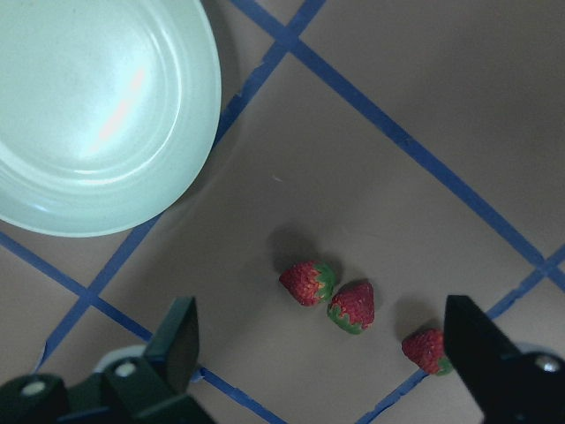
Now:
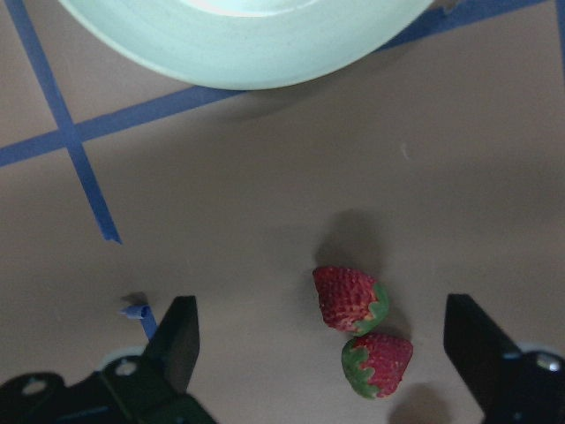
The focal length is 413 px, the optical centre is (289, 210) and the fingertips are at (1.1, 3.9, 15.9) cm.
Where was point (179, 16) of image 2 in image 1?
[103, 193]
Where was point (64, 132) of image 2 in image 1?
[85, 296]
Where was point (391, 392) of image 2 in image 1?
[371, 320]
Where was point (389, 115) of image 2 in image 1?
[253, 166]
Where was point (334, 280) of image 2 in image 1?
[289, 277]
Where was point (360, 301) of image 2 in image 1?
[309, 280]
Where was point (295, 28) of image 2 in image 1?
[168, 159]
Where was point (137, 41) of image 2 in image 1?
[89, 224]
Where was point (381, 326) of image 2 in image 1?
[344, 284]
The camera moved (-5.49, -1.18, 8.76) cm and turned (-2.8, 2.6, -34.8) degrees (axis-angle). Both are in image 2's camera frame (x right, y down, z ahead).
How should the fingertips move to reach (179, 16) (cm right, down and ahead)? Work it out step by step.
In image 1: (103, 193)
Lens distortion: small
With the camera's turn undone = (103, 193) rotated by (2.8, -2.6, 34.8) degrees = (130, 61)
Disparity in x = 130 - 179 = -49 px
Pixels from centre = 130 - 289 = -159 px
Depth = (focal length · move right - pixels from centre · move ahead) / disparity = (413 · (-5.49) - (-159) · 8.76) / (-49) = (-2267.37 - (-1392.84)) / (-49) = -874.53 / (-49) = 17.8 cm
Right of the camera = (x - centre x) · depth / focal length = (179 - 289) · 17.8 / 413 = -4.7 cm
Down from the camera = (y - centre y) · depth / focal length = (16 - 210) · 17.8 / 413 = -8.4 cm
From the fingertips = (right, down, depth) - fingertips = (-4.7, -8.4, 17.8) - (1.1, 3.9, 15.9) = (-5.8, -12.3, 1.9) cm
Between the fingers? no
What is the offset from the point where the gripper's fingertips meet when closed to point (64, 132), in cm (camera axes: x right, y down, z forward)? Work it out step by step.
In image 1: (85, 296)
Lens distortion: small
With the camera's turn undone = (85, 296) rotated by (2.8, -2.6, 34.8) degrees = (55, 138)
Disparity in x = 55 - 64 = -9 px, too small to triangulate
Estimated depth ≈ 21.8 cm
Right of the camera = (x - centre x) · depth / focal length = (64 - 289) · 21.8 / 413 = -11.9 cm
Down from the camera = (y - centre y) · depth / focal length = (132 - 210) · 21.8 / 413 = -4.1 cm
From the fingertips = (right, down, depth) - fingertips = (-11.9, -4.1, 21.8) - (1.1, 3.9, 15.9) = (-13.0, -8.0, 5.9) cm
Between the fingers? no
